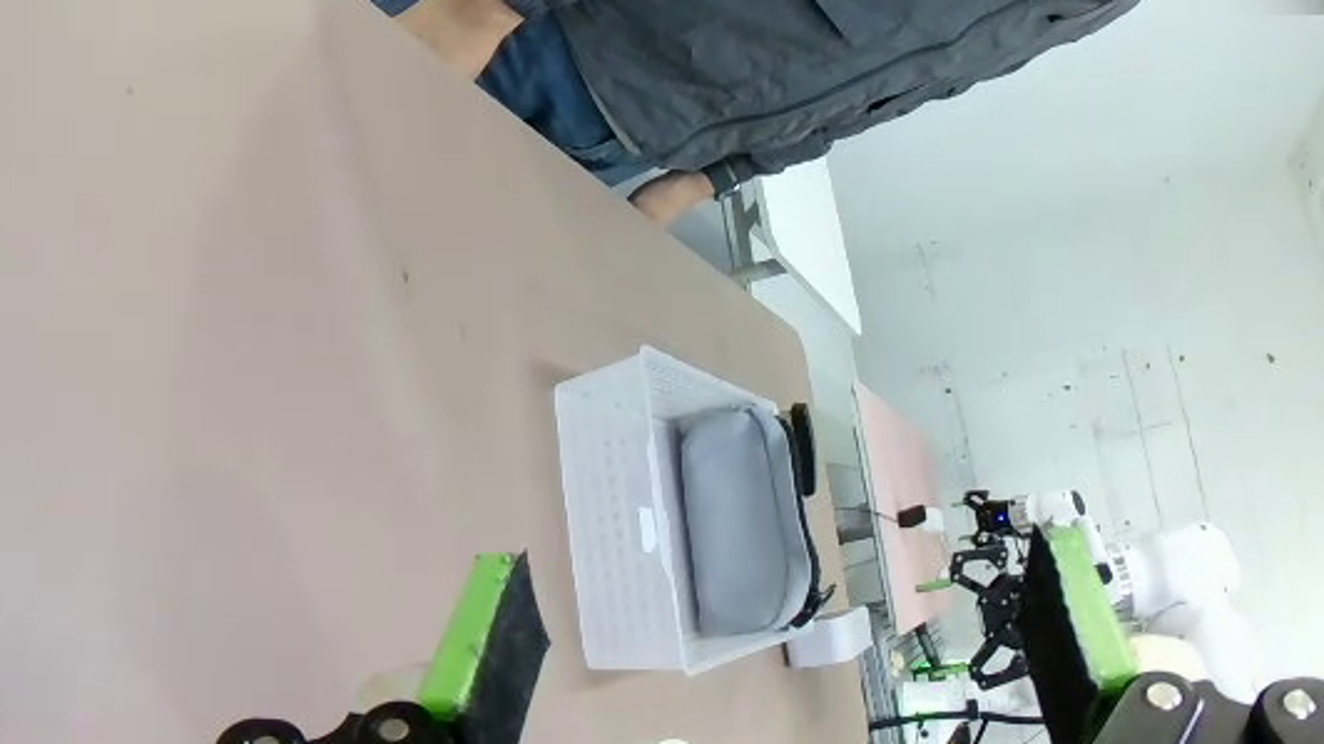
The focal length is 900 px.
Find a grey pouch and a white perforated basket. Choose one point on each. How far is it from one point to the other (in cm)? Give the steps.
Grey pouch: at (747, 474), depth ≈ 71.9 cm
White perforated basket: at (620, 411), depth ≈ 57.4 cm
Gap in the image plane ≈ 10.7 cm
Depth gap = 71.9 - 57.4 = 14.5 cm
Straight-line distance = √(gap in the image plane² + depth gap²) = √(10.7² + 14.5²) = 18.0 cm
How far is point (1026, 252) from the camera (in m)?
3.796
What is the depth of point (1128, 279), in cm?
357.8
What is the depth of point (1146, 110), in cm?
318.0
